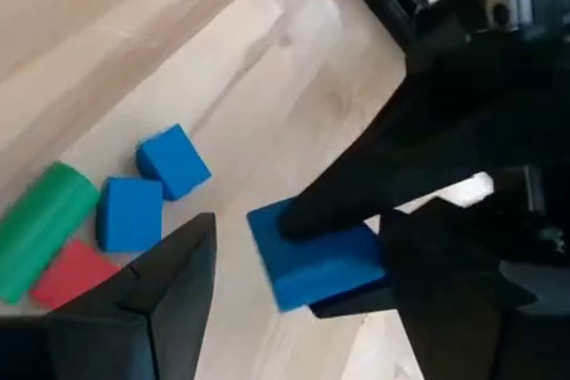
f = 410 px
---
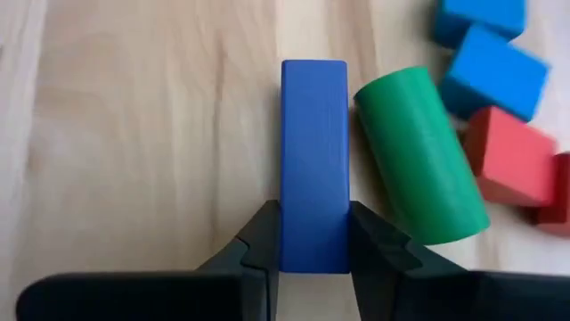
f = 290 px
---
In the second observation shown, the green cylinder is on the right.
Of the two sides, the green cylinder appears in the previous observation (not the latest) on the left.
